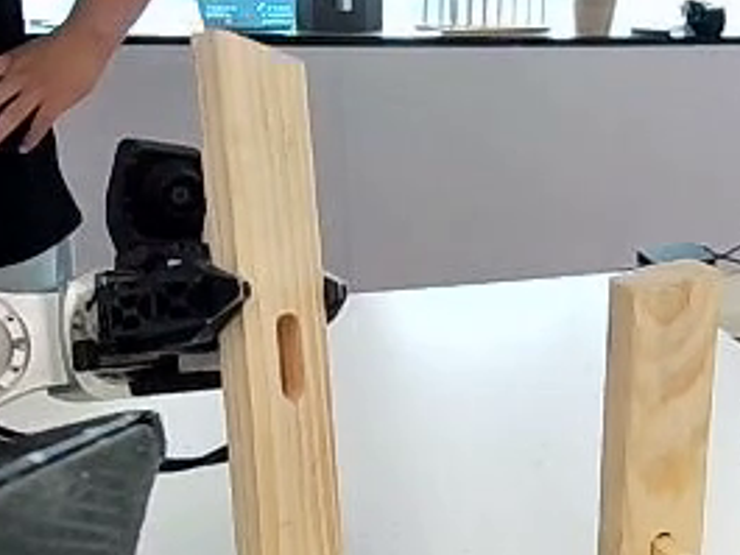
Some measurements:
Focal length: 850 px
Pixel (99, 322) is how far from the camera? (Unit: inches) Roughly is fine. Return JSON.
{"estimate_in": 13}
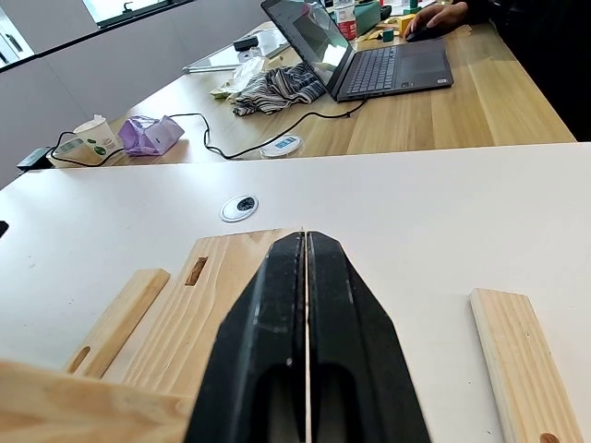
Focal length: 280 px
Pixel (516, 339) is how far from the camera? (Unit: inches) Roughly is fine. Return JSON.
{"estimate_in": 8}
